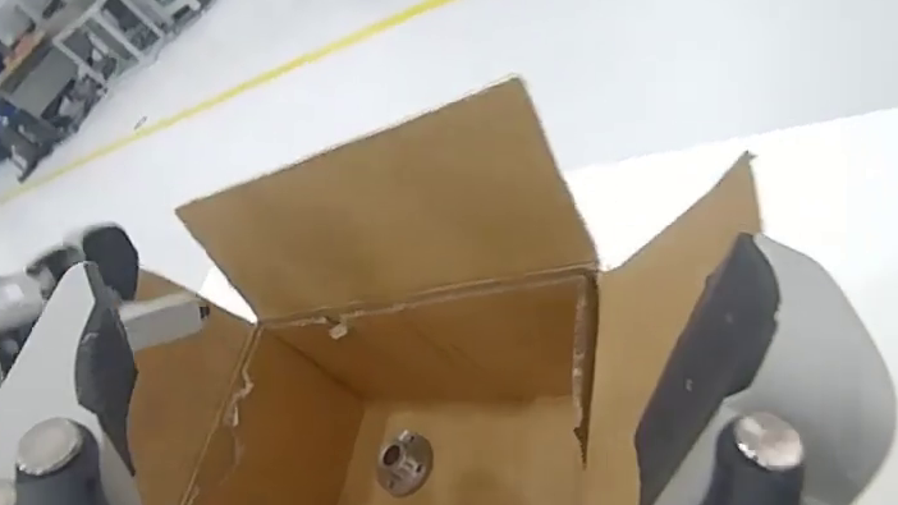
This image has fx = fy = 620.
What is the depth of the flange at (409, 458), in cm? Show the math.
Physical span ≈ 5.7 cm
Opposite edges: (382, 486), (428, 440)
Span in pixels = sqrt((428 - 382)^2 + (486 - 440)^2) = 65 px
Distance from the camera = focal length * physical span / span in pixels = 620 * 5.7 / 65 = 54.4 cm
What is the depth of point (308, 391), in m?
0.550
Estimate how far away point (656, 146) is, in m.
1.415
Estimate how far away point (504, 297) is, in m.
0.365
